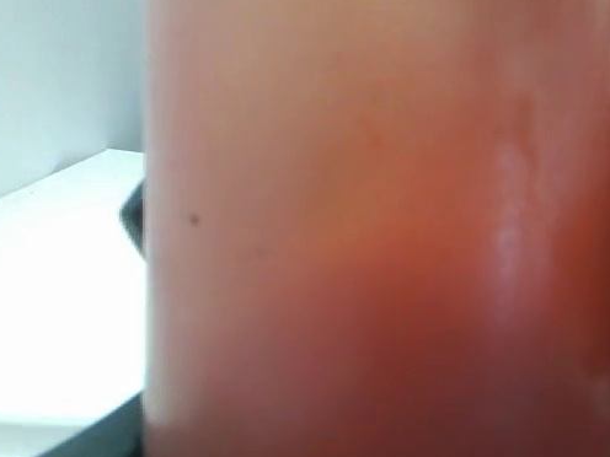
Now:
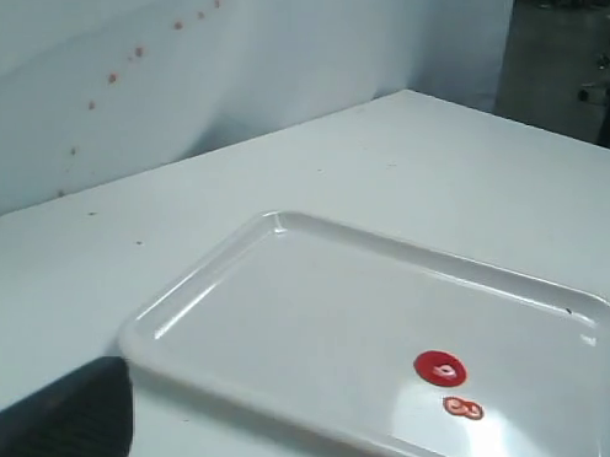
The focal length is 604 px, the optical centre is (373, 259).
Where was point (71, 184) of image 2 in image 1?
out of view
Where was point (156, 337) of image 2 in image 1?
out of view
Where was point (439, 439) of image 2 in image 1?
out of view
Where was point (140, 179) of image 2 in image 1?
out of view
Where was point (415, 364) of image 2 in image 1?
out of view
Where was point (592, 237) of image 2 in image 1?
hidden
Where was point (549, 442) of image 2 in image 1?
out of view
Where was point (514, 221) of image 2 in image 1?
hidden
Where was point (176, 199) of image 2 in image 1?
out of view
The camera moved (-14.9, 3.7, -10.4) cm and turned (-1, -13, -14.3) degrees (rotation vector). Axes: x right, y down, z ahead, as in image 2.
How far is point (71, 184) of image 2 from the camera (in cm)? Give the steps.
Match in image 1: out of view, so can't triangulate
Depth ≈ 47.2 cm
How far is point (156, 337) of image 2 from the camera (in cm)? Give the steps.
Match in image 1: out of view, so can't triangulate
Depth ≈ 33.9 cm
